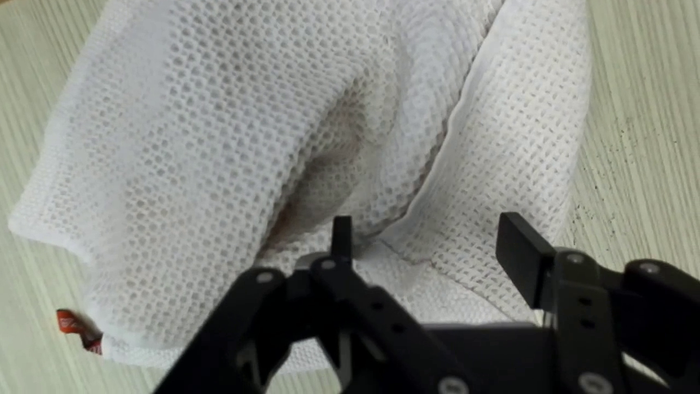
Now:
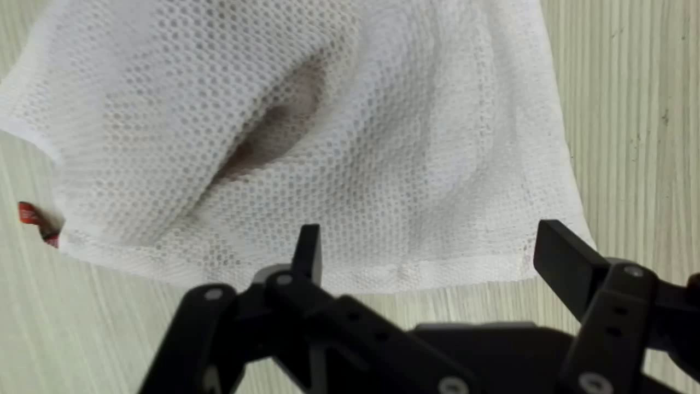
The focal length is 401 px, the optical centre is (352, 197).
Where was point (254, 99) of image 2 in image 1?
[289, 155]
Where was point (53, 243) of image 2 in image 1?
[97, 350]
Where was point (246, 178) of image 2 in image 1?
[295, 246]
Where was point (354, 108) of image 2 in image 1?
[410, 142]
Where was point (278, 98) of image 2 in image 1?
[316, 148]
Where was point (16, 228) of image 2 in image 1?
[59, 341]
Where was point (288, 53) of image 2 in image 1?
[319, 93]
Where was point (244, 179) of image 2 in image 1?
[292, 248]
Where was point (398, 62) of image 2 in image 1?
[452, 76]
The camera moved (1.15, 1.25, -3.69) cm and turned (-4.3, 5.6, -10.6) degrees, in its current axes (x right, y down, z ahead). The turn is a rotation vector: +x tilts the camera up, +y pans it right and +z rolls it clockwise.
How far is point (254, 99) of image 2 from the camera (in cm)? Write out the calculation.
Same point in image 1: (289, 155)
Lens distortion: small
Without the rotation = (289, 155) rotated by (4.3, -5.6, 10.6) degrees = (259, 108)
Disparity in y = 108 - 99 = 9 px, too small to triangulate
Depth ~ 19.1 cm
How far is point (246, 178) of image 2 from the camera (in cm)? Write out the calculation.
Same point in image 1: (295, 246)
Lens distortion: small
Without the rotation = (295, 246) rotated by (4.3, -5.6, 10.6) degrees = (250, 201)
Disparity in y = 201 - 178 = 23 px
Pixels from centre = 201 - 197 = 4 px
Depth = (focal length * move down - pixels from centre * move ahead) / disparity = (401 * 1.25 - 4 * (-3.69)) / 23 = (501.25 - (-14.76)) / 23 = 516.01 / 23 = 22.4 cm
